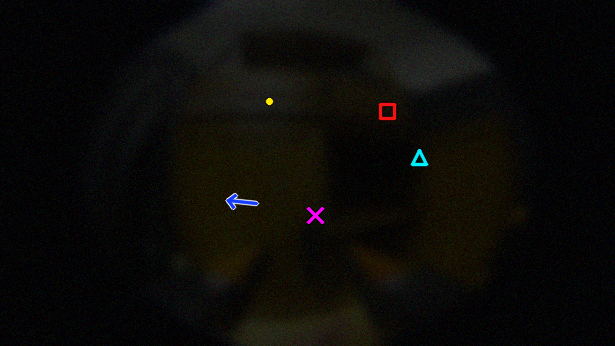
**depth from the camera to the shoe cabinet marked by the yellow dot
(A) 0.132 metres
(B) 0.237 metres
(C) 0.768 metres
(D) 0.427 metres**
B

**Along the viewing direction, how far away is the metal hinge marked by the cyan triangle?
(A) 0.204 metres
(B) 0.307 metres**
B

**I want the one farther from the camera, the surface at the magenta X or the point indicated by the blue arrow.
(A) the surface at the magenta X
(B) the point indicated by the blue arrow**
A

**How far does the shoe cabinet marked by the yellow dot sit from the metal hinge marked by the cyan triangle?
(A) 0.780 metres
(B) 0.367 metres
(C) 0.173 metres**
B

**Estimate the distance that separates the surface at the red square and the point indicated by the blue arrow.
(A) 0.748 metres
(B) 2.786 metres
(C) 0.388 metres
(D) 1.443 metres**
C

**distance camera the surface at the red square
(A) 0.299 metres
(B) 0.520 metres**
A

